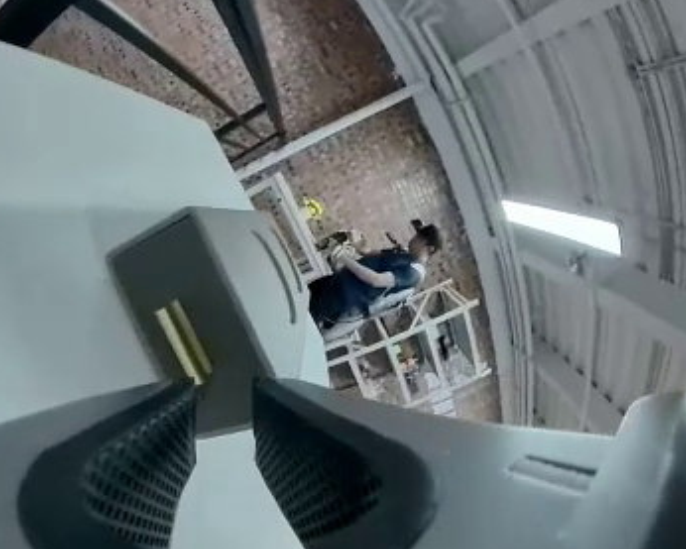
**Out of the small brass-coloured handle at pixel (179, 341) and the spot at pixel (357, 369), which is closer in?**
small brass-coloured handle at pixel (179, 341)

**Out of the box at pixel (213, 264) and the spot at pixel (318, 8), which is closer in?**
box at pixel (213, 264)

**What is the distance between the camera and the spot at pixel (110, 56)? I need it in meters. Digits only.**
2.153

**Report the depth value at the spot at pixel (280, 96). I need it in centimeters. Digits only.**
274.1

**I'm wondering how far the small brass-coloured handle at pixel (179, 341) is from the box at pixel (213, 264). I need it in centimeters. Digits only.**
4.2

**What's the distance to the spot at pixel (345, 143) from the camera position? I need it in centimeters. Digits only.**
301.1

